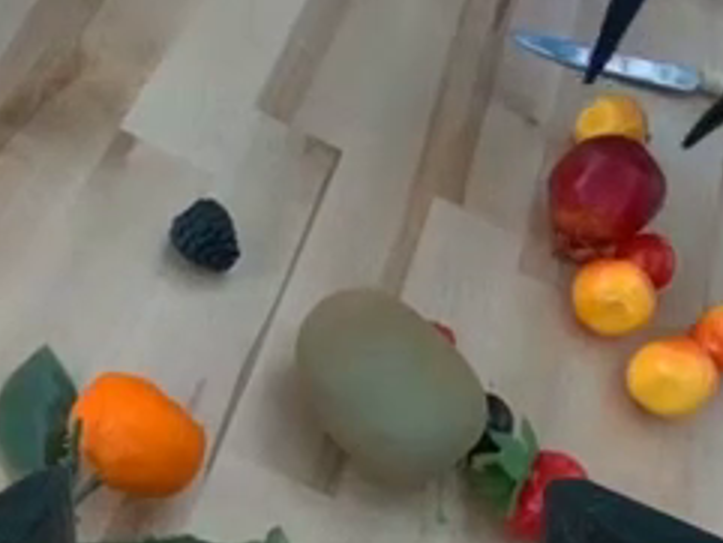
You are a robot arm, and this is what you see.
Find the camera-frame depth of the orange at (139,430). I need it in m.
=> The camera is 0.287 metres from the orange at (139,430).
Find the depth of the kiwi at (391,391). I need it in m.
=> The camera is 0.317 metres from the kiwi at (391,391).
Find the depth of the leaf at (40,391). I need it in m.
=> The camera is 0.321 metres from the leaf at (40,391).
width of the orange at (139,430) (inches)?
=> I'd put it at 1.6 inches.
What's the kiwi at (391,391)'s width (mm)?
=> It's about 50 millimetres across.
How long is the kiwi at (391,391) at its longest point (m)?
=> It's 0.071 metres long.
